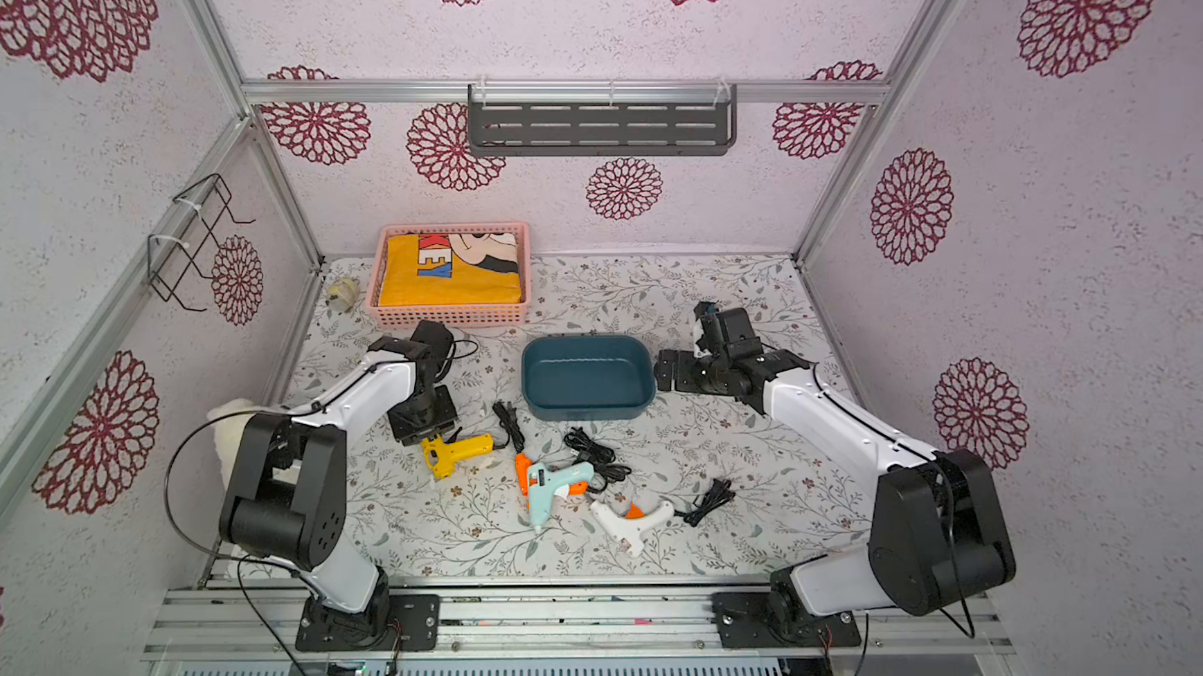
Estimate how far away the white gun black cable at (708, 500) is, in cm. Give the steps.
Opposite edges: (684, 519), (731, 482)
Actual size ~ 10.6 cm
Size in pixels = sqrt((731 - 684)**2 + (519 - 482)**2) = 60 px
Focal length ~ 520 px
Depth = focal length * actual size / size in pixels = 520 * 10.6 / 60 = 91.9 cm
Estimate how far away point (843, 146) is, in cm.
107.2
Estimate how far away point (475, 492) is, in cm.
88.2
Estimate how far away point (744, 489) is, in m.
0.889
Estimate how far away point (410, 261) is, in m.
1.136
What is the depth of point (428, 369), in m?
0.690
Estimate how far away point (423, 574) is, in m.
0.800
